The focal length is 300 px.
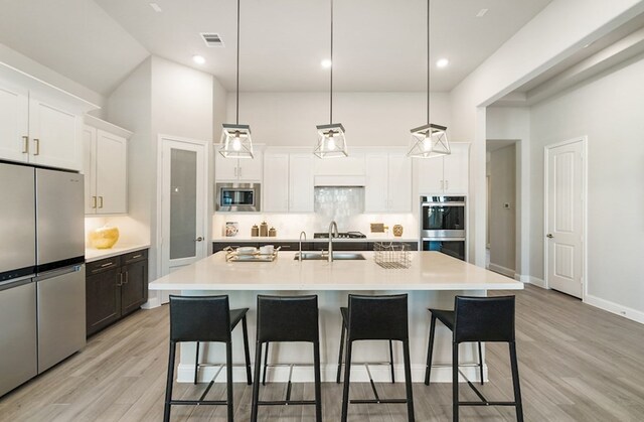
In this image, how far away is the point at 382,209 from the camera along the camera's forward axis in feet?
17.1

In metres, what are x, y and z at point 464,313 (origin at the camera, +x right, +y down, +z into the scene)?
(0.94, 0.68, 1.96)

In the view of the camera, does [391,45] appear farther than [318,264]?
Yes

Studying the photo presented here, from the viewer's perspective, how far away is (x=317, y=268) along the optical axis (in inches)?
100

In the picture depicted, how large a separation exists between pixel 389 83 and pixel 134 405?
5424 millimetres

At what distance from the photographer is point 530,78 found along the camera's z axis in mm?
3543

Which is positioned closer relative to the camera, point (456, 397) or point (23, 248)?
point (456, 397)

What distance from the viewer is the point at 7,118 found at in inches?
92.7

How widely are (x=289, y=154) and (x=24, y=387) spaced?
4129 mm

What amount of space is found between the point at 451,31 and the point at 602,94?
261 cm

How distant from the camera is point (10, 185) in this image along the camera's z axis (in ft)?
7.58

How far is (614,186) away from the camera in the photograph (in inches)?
164

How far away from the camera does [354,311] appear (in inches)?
76.7

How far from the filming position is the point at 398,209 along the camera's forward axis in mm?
5199

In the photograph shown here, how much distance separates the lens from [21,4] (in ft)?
9.34

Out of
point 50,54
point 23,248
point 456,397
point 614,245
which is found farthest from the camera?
point 614,245

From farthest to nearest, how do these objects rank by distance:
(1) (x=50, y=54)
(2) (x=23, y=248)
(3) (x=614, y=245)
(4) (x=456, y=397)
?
1. (3) (x=614, y=245)
2. (1) (x=50, y=54)
3. (2) (x=23, y=248)
4. (4) (x=456, y=397)

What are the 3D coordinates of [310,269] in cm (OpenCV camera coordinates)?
(-10, 49, 250)

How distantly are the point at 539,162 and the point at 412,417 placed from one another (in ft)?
18.0

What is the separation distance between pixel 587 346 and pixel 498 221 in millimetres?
3937

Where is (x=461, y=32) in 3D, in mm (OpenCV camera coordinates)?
(1759, -2248, 3734)

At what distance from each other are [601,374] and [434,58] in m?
4.18

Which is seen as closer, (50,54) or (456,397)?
(456,397)
